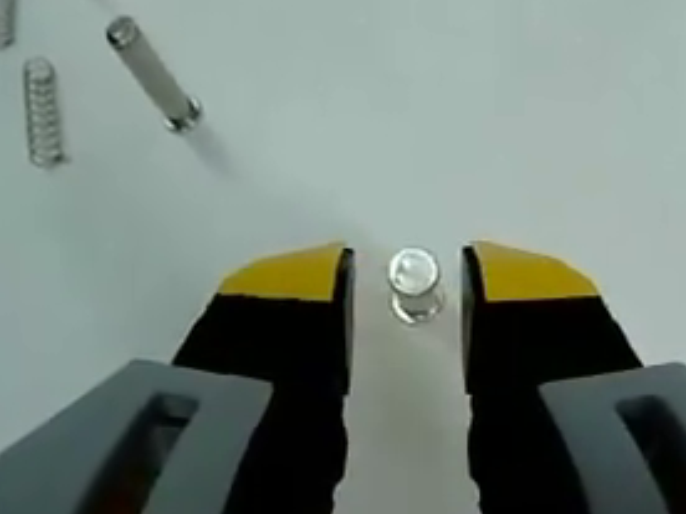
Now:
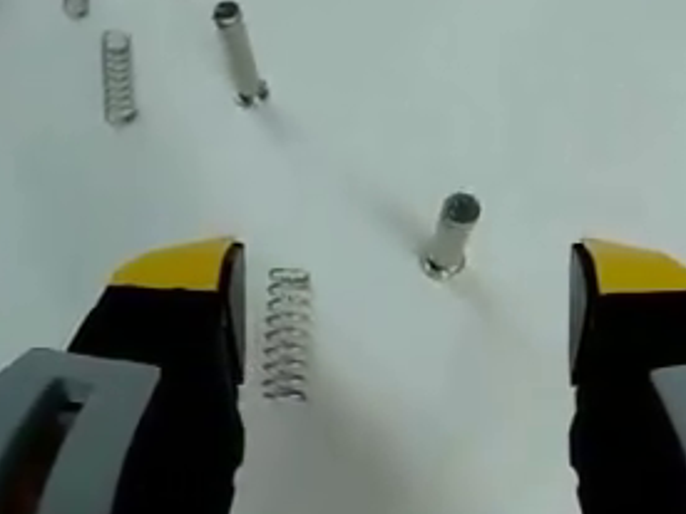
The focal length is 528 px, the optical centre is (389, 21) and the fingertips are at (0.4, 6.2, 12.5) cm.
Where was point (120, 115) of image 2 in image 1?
[48, 155]
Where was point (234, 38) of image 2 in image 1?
[139, 59]
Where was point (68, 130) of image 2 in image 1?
out of view
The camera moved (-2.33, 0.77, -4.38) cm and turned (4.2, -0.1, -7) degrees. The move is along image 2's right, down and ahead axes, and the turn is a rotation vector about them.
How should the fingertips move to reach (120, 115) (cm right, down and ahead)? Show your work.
In image 1: (48, 155)
Lens distortion: too large to triangulate
Depth ≈ 23.0 cm
Right of the camera ≈ -13.0 cm
Down from the camera ≈ 4.6 cm
Offset = (right, down, depth) - fingertips = (-13.0, 4.6, 23.0) - (0.4, 6.2, 12.5) = (-13.4, -1.6, 10.5) cm
If I closed now, would that point be between the fingertips? no
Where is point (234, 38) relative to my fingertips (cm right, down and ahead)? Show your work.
In image 1: (139, 59)
Lens distortion: too large to triangulate
Depth ≈ 20.9 cm
Right of the camera ≈ -6.3 cm
Down from the camera ≈ 0.7 cm
Offset = (right, down, depth) - fingertips = (-6.3, 0.7, 20.9) - (0.4, 6.2, 12.5) = (-6.7, -5.5, 8.4) cm
If I closed now, would that point be between the fingertips? no
